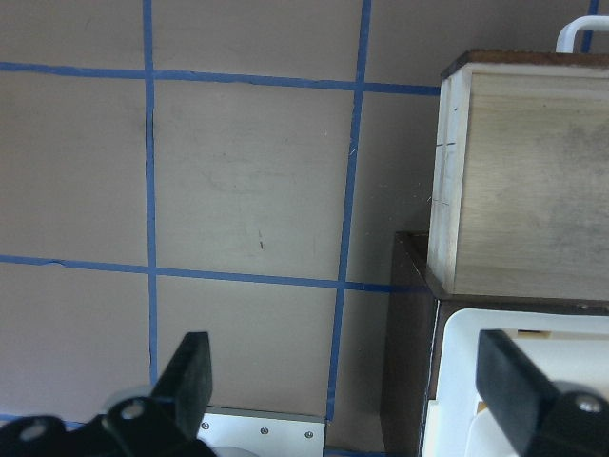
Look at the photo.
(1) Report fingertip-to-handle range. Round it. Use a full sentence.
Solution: The separation between the fingertips and the handle measures 13 inches.
